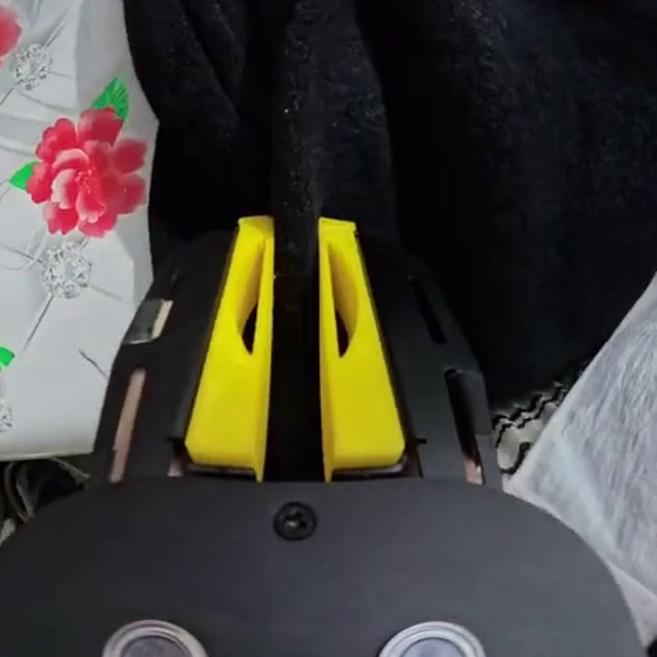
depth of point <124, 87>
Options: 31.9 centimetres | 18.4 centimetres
18.4 centimetres

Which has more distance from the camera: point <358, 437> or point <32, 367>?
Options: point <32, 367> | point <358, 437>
point <32, 367>

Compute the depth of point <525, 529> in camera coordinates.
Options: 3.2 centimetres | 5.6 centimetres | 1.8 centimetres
5.6 centimetres

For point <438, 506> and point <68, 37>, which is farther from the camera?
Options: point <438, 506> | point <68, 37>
point <68, 37>

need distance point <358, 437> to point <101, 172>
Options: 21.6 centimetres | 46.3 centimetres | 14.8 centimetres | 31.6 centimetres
21.6 centimetres

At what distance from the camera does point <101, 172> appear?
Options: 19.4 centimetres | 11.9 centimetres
19.4 centimetres

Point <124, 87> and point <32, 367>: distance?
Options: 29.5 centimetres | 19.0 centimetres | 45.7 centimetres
19.0 centimetres

